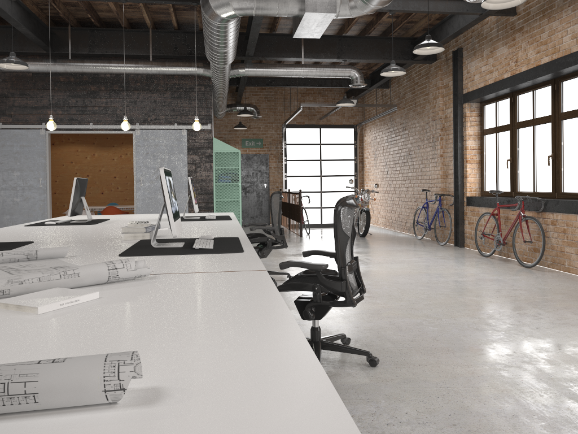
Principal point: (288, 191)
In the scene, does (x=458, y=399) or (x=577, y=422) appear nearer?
(x=577, y=422)

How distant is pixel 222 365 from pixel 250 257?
1.56 meters

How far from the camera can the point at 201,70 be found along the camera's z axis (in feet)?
29.3

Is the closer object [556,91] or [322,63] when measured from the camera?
[556,91]

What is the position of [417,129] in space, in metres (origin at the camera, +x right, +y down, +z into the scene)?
(2.82, -1.35, 10.92)

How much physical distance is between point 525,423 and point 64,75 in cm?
919

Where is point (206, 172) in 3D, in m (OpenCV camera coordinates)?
(-1.58, -0.36, 9.56)

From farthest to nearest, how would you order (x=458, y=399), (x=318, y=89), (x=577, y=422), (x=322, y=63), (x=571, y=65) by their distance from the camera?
(x=318, y=89) → (x=322, y=63) → (x=571, y=65) → (x=458, y=399) → (x=577, y=422)

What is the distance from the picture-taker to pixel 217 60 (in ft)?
24.4

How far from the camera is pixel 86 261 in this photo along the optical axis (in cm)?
256

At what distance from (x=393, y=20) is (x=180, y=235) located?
720cm

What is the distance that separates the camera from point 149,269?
2.02m

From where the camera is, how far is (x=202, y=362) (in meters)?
1.06

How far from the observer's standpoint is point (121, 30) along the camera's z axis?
905 cm

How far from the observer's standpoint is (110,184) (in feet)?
46.5

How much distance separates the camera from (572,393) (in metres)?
2.70

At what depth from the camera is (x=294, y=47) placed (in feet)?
31.3

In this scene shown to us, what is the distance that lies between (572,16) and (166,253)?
591cm

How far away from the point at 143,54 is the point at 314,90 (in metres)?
6.81

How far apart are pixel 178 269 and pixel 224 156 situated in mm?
7825

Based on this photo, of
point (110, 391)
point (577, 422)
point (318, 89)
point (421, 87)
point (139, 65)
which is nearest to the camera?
point (110, 391)

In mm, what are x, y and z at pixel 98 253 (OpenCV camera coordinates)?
(-1091, 354, 2863)

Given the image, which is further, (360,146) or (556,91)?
(360,146)
